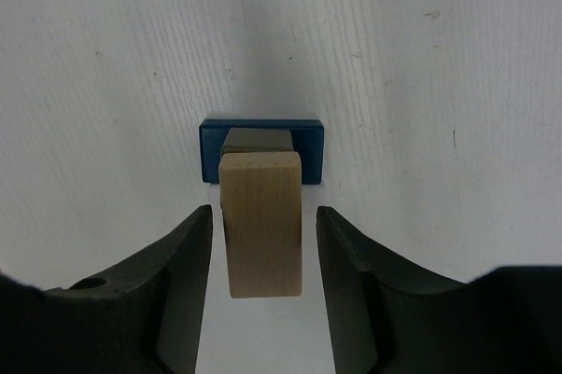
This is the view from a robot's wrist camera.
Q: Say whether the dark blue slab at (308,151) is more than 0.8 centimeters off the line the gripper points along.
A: Yes.
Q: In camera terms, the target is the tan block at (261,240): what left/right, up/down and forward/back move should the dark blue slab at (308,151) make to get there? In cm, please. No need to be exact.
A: Left: 2 centimeters, down: 3 centimeters, back: 3 centimeters.
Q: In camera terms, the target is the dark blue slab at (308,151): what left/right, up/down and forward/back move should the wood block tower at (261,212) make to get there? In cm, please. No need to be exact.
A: Right: 2 centimeters, up: 2 centimeters, forward: 4 centimeters.
